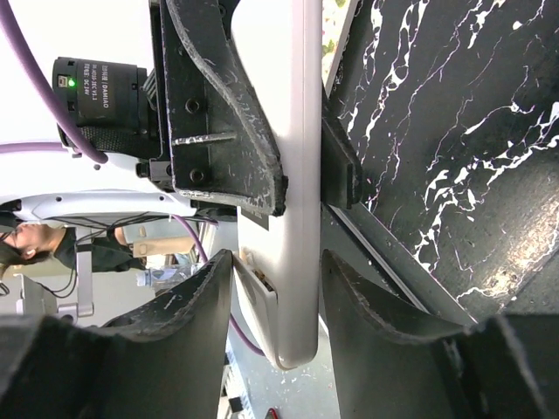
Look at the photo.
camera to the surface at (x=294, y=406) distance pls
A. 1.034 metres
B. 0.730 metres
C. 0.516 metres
C.
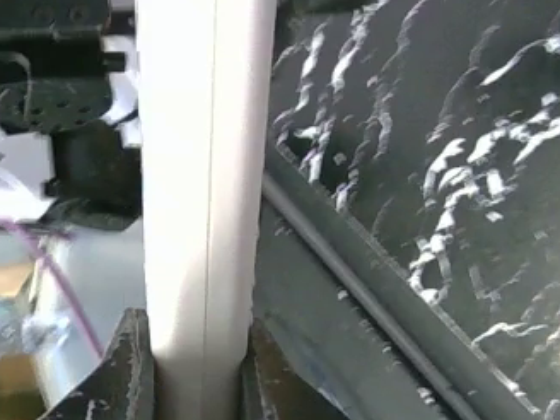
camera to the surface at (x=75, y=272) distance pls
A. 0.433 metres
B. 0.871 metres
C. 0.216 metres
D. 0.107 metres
B.
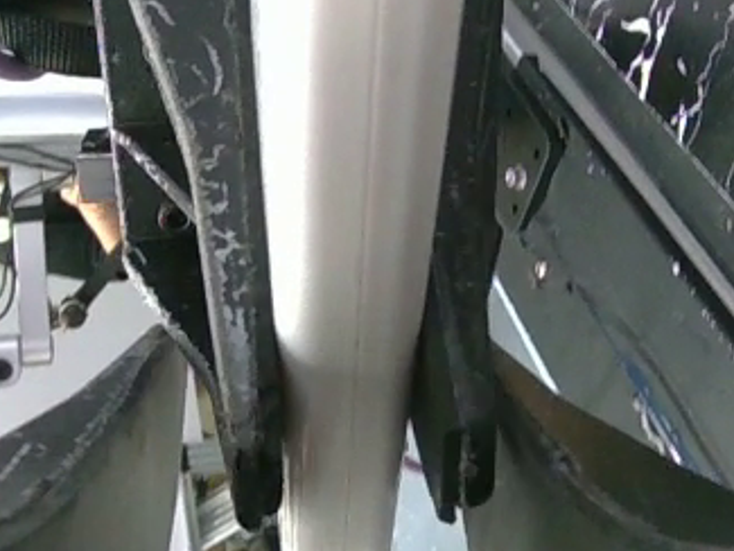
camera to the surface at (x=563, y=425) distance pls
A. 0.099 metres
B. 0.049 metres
A.
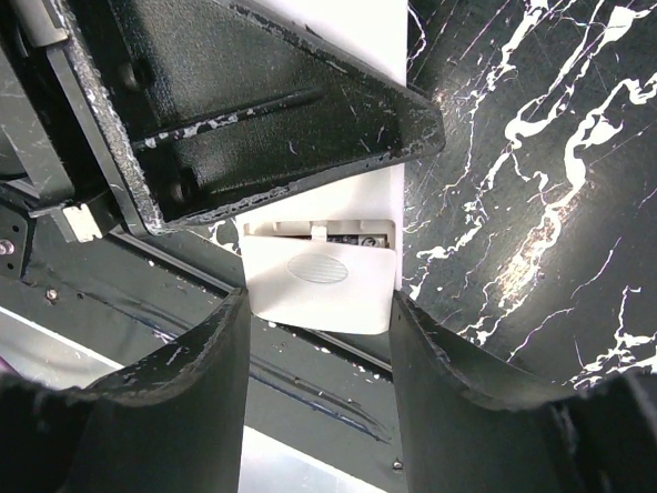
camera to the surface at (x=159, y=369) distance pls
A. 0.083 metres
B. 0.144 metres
A.
